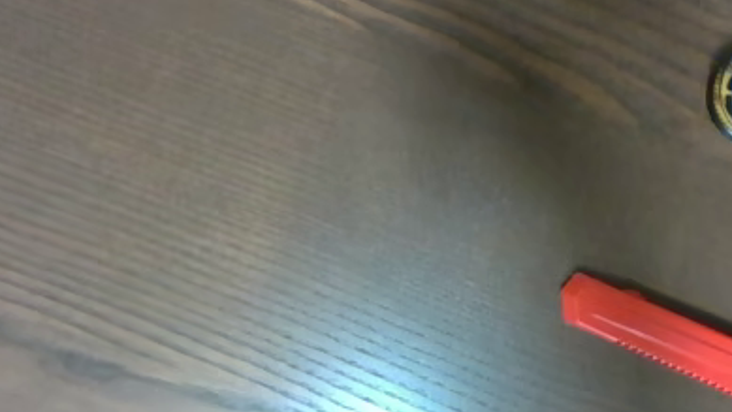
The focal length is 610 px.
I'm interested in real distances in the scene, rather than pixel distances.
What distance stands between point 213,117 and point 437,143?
108 mm

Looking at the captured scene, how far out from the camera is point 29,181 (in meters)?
0.323

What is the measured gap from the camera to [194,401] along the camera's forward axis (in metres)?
0.305

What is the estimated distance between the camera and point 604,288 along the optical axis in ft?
0.886

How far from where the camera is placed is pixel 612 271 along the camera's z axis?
0.278 metres

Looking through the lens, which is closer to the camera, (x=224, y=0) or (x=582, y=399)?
(x=582, y=399)

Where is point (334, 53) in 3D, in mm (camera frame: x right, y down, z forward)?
(-14, -72, 304)

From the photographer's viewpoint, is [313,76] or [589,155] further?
[313,76]

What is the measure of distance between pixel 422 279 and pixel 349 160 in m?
0.067

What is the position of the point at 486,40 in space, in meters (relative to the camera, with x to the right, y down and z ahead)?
(0.058, -0.079, 0.293)

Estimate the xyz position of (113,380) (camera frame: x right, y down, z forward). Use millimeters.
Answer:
(-120, 85, 312)

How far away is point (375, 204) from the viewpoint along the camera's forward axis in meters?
0.297

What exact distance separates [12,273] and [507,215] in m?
0.240

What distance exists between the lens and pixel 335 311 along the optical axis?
0.297m

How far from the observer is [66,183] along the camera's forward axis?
32.0 centimetres

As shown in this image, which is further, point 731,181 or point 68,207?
point 68,207

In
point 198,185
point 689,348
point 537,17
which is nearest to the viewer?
point 689,348

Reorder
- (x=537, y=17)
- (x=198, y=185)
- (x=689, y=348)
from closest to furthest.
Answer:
(x=689, y=348) < (x=537, y=17) < (x=198, y=185)

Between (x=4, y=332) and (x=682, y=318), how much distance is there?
0.324 m

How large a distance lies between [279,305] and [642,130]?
19.4 cm

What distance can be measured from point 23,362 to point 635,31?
1.101ft

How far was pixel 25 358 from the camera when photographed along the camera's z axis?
1.045ft

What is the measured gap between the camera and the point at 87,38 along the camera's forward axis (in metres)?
0.322
